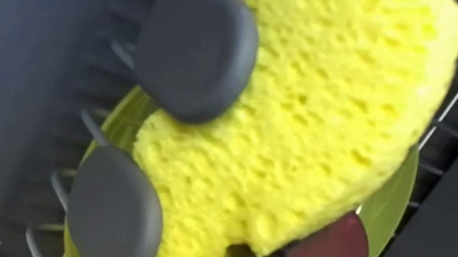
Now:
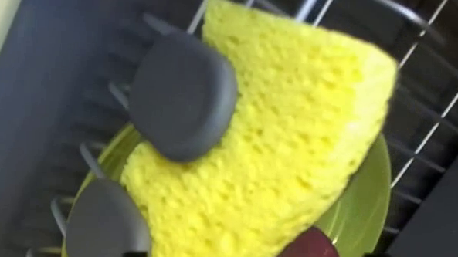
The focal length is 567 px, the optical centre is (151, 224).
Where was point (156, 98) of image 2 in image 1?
[165, 55]
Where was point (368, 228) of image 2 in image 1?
[390, 200]
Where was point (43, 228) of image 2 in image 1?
[43, 205]
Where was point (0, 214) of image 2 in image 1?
out of view
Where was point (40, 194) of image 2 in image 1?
[39, 167]
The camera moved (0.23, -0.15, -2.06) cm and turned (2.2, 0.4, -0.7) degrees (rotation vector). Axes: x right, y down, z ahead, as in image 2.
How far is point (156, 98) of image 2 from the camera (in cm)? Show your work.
Same point in image 1: (165, 55)
Lens distortion: small
With the camera's turn undone = (165, 55) rotated by (-2.2, -0.4, 0.7) degrees = (163, 79)
Disparity in y = 79 - 98 = -19 px
Pixels from centre = 79 - 224 = -145 px
Depth = (focal length * move down - pixels from centre * move ahead) / disparity = (567 * (-0.15) - (-145) * (-2.06)) / (-19) = (-85.05 - 298.7) / (-19) = -383.75 / (-19) = 20.2 cm
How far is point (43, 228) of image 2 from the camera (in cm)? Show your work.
Same point in image 1: (43, 205)
Lens distortion: small
With the camera's turn undone = (43, 205) rotated by (-2.2, -0.4, 0.7) degrees = (39, 225)
Disparity in x = 39 - 43 = -4 px, too small to triangulate
Estimated depth ≈ 31.7 cm
